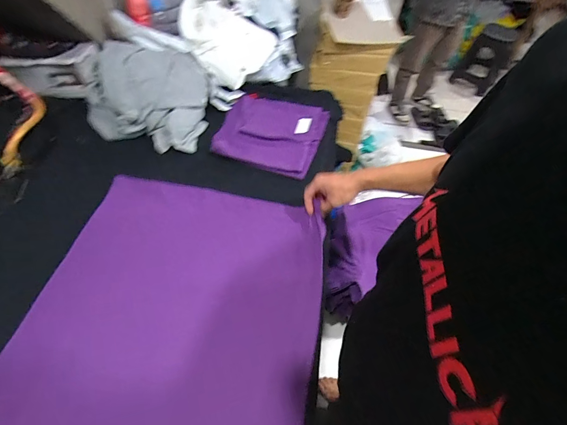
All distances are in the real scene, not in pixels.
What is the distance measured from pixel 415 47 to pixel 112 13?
5.970ft

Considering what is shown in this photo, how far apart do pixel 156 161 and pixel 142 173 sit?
0.06 meters

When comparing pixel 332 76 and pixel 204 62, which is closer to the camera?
pixel 204 62

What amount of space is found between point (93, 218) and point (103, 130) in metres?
0.30

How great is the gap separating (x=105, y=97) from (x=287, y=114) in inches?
19.57

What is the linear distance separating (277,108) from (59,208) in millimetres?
649

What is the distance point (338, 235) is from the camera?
107.7 centimetres

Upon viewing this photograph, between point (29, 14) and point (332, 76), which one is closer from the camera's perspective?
point (29, 14)

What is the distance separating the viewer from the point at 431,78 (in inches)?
89.27

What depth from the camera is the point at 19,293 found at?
782 mm

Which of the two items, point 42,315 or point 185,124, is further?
point 185,124

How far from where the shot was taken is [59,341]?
526mm

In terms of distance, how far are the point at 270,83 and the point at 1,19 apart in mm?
707

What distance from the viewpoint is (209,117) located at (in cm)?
91.8

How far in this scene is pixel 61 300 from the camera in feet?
1.87

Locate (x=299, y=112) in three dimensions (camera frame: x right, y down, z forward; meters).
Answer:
(0.047, -0.299, 0.946)

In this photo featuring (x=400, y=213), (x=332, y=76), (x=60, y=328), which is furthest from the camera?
(x=332, y=76)

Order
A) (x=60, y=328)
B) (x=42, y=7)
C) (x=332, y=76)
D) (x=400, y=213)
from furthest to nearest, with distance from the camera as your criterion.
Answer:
(x=332, y=76) → (x=400, y=213) → (x=42, y=7) → (x=60, y=328)

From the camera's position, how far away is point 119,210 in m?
0.69

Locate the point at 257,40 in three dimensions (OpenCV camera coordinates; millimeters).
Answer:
(-84, -546, 1003)

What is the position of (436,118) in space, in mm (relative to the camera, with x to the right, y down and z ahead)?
(1140, -702, 2352)

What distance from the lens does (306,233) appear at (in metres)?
0.70

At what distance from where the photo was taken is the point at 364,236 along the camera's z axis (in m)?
1.08
